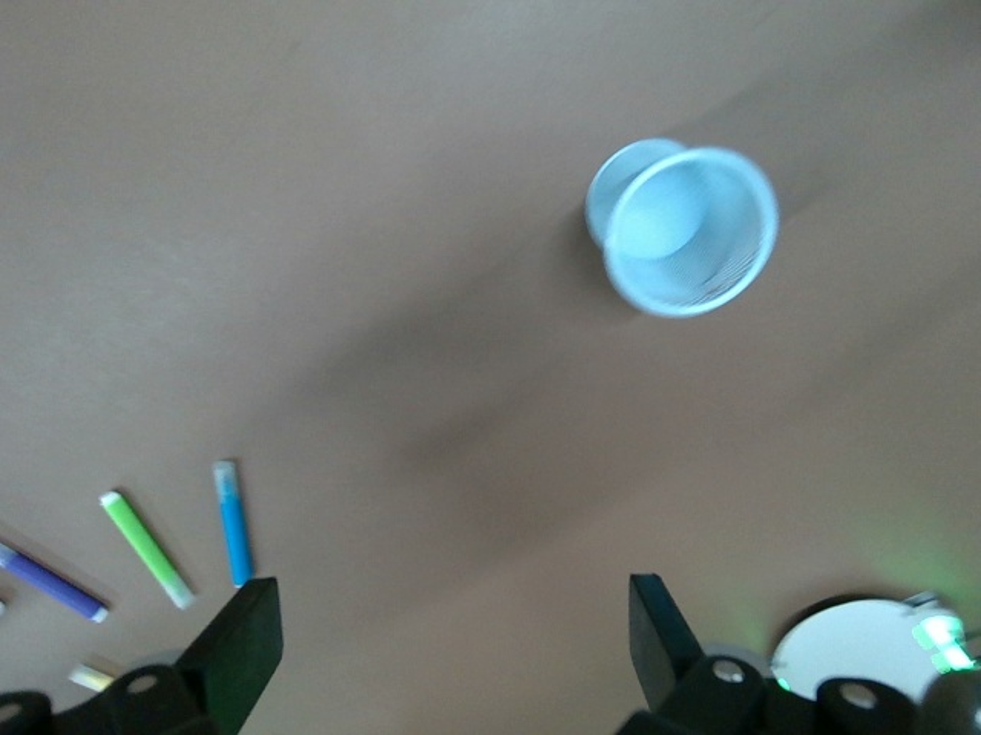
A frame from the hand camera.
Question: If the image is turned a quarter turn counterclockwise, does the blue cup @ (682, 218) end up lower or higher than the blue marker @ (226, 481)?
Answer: higher

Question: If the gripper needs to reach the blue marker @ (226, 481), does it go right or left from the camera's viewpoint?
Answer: left

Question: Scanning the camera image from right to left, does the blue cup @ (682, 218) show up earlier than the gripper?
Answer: yes

